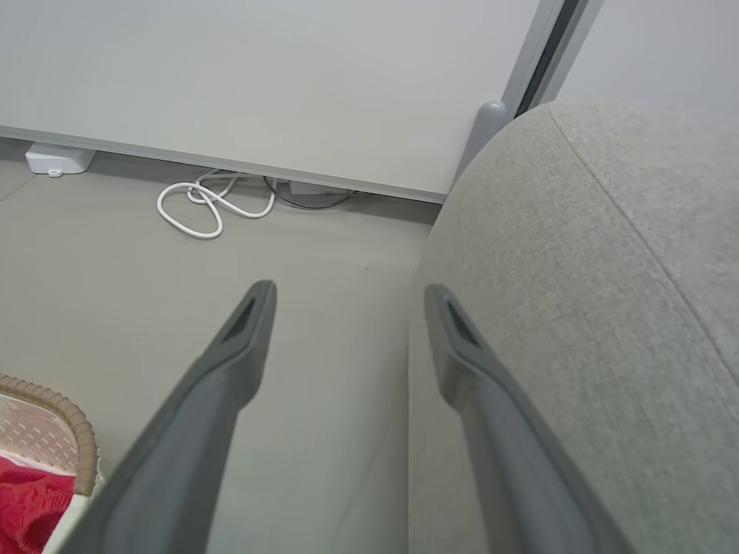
camera depth of the point at column 155, row 83 = 52.1 cm
the point at column 582, row 412–the point at column 419, row 187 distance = 54.5 cm
viewer distance to the point at column 419, row 187 = 63.6 cm
d(the point at column 331, row 80, the point at column 378, row 404) = 43.6 cm
the point at column 378, row 404 distance to camera = 44.0 cm
camera-to-point at column 125, row 385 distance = 39.8 cm
